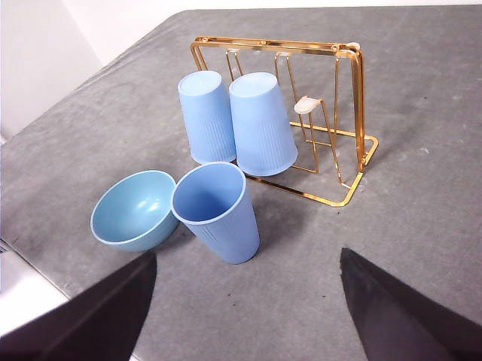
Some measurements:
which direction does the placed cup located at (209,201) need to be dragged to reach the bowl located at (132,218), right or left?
Left.
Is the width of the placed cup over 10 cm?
No.
